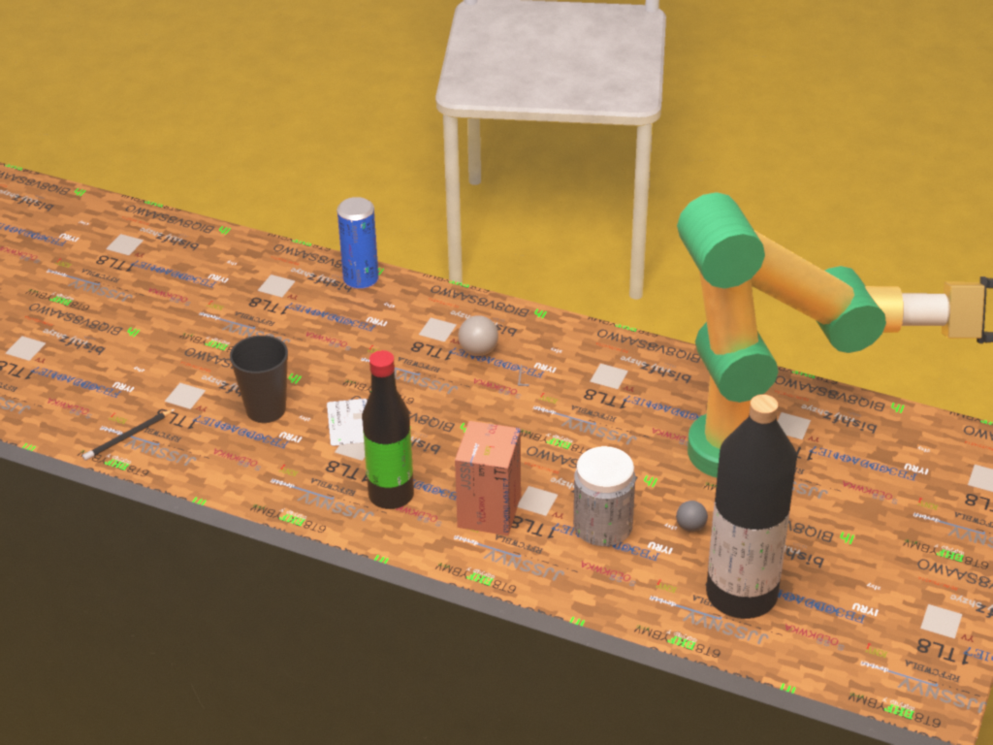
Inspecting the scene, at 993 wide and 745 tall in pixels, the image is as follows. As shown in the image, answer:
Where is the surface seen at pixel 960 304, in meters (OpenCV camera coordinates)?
(0.607, -0.089, 2.349)

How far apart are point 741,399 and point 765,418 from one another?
270mm

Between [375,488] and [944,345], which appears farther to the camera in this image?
[944,345]

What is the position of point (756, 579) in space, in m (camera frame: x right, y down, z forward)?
(0.307, 0.244, 2.119)

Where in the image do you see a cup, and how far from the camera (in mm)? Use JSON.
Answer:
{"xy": [261, 376], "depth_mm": 2365}

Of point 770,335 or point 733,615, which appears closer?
point 733,615

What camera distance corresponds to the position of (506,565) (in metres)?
2.235

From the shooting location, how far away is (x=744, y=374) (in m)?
2.229

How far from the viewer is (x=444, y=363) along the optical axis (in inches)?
99.32

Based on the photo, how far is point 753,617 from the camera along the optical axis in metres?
2.164

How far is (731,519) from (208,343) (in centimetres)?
86.7

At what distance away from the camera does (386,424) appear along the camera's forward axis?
7.267 feet

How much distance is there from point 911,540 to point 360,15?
2.777m

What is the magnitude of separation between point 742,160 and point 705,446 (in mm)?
1903

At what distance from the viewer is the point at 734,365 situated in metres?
2.214

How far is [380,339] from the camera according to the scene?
2.564 meters

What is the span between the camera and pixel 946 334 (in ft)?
7.752

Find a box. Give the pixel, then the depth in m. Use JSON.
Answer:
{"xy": [488, 477], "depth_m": 2.211}

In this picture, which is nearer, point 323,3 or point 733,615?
point 733,615
